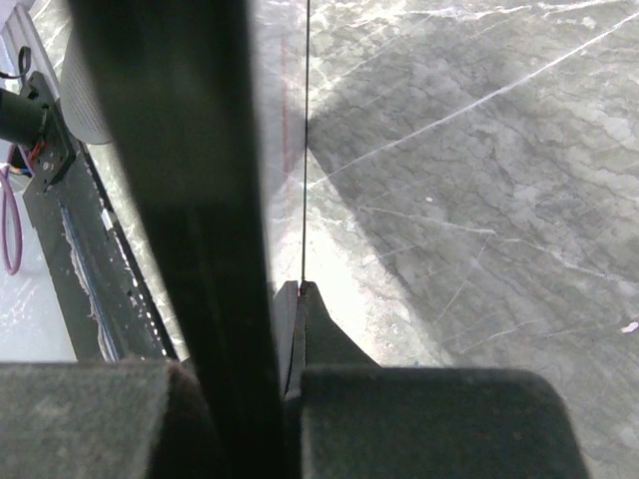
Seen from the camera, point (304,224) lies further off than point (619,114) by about 10 centimetres.
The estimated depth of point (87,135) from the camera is 40 centimetres.
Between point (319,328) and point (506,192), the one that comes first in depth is point (319,328).
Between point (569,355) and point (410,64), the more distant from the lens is point (410,64).
